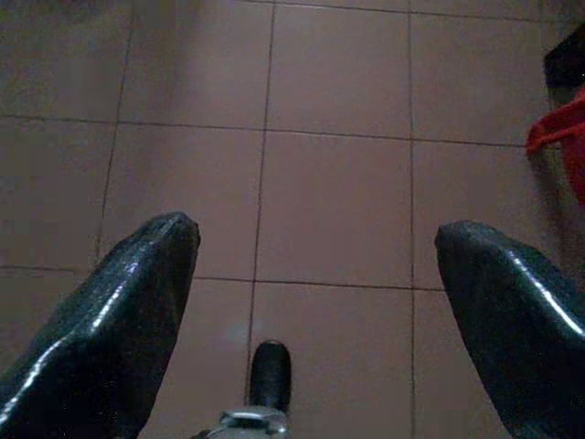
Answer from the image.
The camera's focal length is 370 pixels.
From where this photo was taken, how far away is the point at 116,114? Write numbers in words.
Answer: Eight hundred two millimetres.
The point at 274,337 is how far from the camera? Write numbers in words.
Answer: Six hundred sixty-three millimetres.
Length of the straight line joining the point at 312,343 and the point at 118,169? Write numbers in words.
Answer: Five hundred twenty-four millimetres.
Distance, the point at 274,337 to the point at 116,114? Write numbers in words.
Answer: Five hundred seventy-two millimetres.
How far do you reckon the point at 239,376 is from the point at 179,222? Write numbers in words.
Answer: Six hundred seventy-five millimetres.
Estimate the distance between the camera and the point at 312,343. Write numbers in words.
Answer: Six hundred fifty-nine millimetres.
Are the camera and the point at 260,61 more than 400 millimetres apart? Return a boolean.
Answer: True
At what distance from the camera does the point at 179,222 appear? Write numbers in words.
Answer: Ninety-three millimetres.
